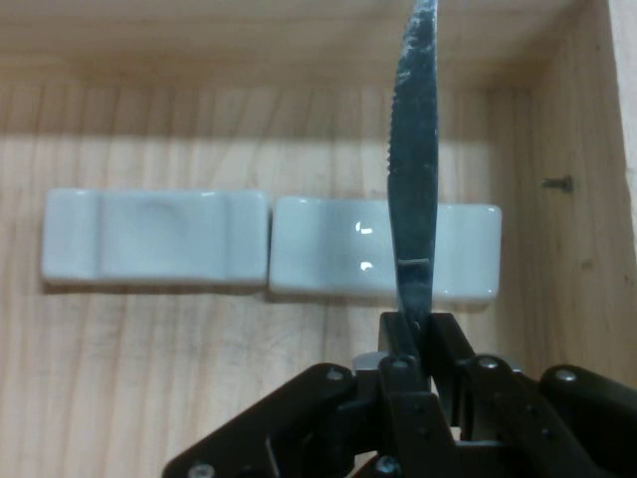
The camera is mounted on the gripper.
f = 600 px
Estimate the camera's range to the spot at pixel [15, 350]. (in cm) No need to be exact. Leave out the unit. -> 29
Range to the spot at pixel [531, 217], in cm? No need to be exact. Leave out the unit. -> 30
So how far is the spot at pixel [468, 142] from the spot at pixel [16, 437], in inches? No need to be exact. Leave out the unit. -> 10
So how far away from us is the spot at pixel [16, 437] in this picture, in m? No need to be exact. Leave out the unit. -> 0.28
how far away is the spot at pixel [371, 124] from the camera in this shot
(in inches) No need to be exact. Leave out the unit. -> 13
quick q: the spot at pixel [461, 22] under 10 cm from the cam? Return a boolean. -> False
